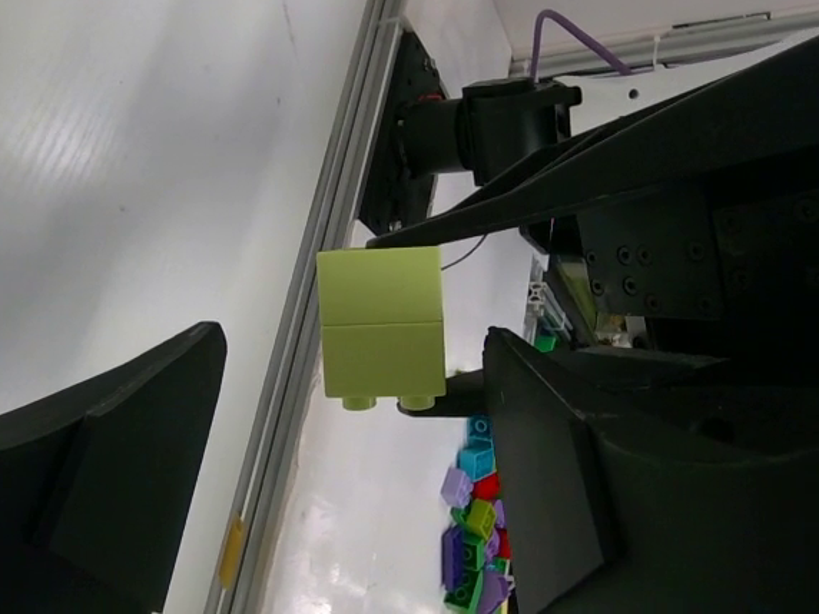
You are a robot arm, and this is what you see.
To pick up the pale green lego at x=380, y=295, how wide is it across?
roughly 3.1 centimetres
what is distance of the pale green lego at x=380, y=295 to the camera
Approximately 14.4 centimetres.
